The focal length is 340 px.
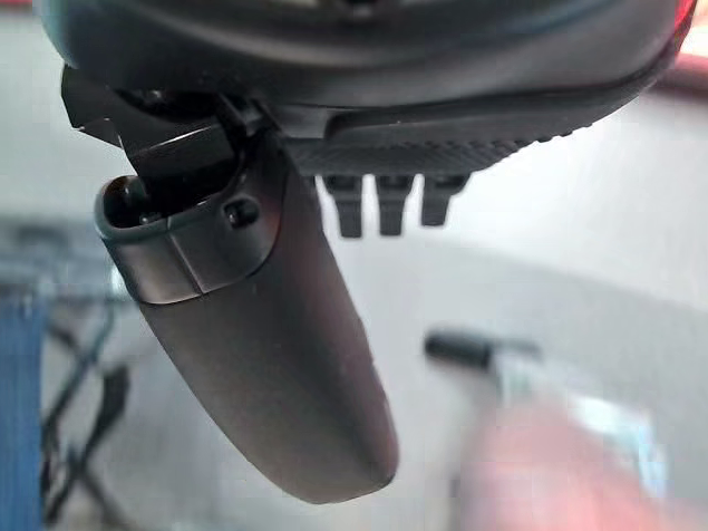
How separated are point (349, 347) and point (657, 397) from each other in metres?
0.714

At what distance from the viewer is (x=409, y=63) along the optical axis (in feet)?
0.149

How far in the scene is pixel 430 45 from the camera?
1.71 inches

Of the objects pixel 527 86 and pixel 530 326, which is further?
pixel 530 326

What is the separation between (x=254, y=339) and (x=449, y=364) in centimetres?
57.3

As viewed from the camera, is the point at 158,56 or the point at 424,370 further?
the point at 424,370

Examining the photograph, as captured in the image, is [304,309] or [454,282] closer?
[304,309]

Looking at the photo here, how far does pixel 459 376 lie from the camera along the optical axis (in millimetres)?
574

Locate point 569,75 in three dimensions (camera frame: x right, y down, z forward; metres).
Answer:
(0.031, -0.027, 0.050)

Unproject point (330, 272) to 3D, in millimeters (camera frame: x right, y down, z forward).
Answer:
(-5, 2, 67)

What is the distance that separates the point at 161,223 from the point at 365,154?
4.2cm

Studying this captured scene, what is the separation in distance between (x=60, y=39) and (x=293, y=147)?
3.7cm

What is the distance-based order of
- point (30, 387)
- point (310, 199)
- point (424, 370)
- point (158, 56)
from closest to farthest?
point (158, 56) → point (310, 199) → point (30, 387) → point (424, 370)

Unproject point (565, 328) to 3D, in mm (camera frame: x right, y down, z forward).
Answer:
(371, 111, 592)

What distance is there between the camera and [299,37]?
42mm

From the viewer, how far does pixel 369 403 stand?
0.076 metres

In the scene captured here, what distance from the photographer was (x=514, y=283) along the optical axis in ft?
2.039

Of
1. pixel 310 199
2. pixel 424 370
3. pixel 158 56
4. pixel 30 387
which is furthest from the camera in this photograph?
pixel 424 370

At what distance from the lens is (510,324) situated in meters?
0.616

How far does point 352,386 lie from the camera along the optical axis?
71 millimetres

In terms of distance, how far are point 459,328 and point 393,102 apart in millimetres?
618

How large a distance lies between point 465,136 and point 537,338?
64.1 centimetres

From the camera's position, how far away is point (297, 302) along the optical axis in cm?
6.0
